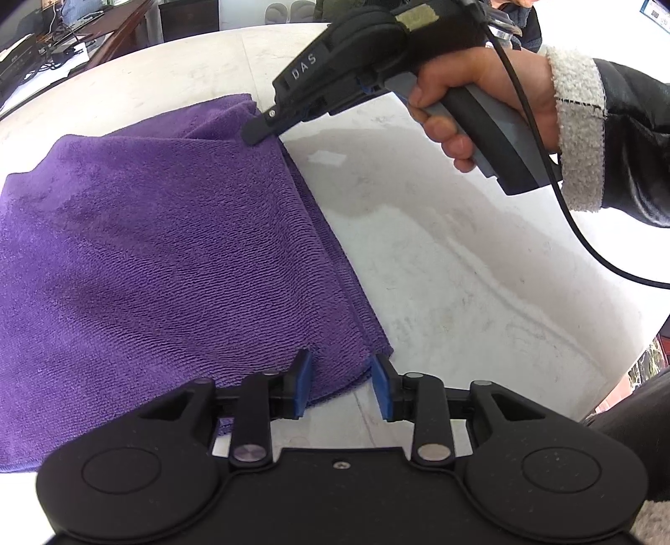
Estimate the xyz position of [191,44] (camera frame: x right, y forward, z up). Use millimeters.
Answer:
(-183, 257, 294)

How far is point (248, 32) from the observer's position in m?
0.283

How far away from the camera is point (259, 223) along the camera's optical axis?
6.65 inches

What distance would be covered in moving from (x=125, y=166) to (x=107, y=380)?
0.463 ft

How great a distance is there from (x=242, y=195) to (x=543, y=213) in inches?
8.97

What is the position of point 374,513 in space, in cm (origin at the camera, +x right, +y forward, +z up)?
(0.6, 4.2, -3.8)

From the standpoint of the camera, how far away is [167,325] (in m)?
0.132

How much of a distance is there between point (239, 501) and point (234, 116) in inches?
8.96

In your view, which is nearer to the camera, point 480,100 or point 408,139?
point 480,100

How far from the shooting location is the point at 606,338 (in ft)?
0.548

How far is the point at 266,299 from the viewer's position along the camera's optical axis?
15.2 cm

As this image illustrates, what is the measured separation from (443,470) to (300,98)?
0.580ft

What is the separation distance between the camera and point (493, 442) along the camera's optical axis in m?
0.057

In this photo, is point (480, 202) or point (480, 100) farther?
point (480, 202)

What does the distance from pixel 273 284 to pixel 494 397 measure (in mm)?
116

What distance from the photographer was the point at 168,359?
125 mm

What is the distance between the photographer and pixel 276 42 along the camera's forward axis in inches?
10.88

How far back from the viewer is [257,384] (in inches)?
3.65

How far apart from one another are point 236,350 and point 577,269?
0.795 feet

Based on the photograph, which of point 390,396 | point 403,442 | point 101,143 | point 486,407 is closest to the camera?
point 486,407

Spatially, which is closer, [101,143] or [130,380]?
[130,380]

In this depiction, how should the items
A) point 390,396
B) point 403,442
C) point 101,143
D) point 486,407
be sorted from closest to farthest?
point 486,407 < point 390,396 < point 403,442 < point 101,143

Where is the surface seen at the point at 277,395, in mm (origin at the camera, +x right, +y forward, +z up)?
(-20, 91, -34)
